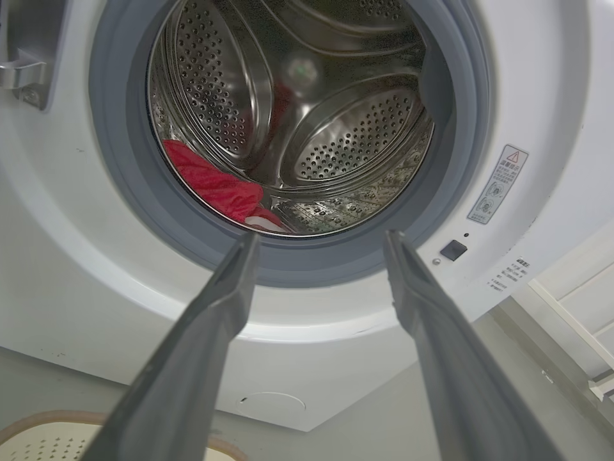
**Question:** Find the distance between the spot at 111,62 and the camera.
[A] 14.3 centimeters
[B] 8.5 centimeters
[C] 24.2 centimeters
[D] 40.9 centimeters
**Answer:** C

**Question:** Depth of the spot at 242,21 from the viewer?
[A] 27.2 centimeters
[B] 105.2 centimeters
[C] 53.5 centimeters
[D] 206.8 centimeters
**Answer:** C

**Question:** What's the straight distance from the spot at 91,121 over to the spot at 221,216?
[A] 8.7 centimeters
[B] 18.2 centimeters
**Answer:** B

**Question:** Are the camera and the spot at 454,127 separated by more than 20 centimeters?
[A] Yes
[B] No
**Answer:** A

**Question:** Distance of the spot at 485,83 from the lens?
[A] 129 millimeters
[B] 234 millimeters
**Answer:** B

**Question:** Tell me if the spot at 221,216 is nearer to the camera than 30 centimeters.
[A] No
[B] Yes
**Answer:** A

